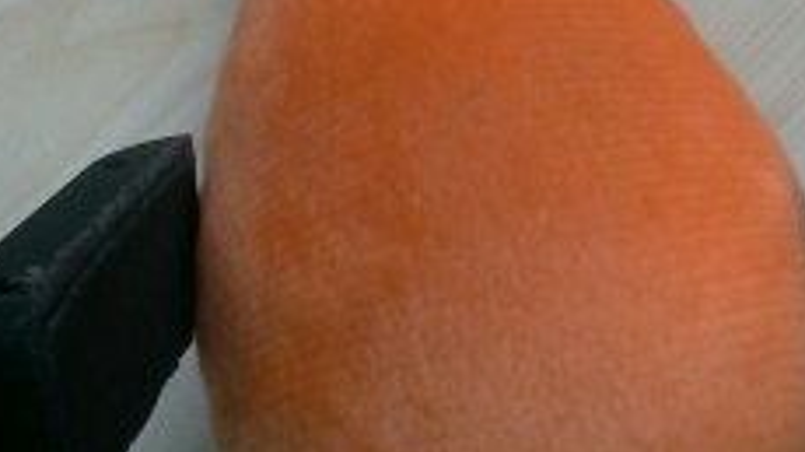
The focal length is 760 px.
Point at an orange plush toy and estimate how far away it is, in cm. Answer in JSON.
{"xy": [526, 345], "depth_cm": 6.9}
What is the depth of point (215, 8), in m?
0.143
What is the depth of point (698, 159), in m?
0.078
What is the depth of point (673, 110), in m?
0.080
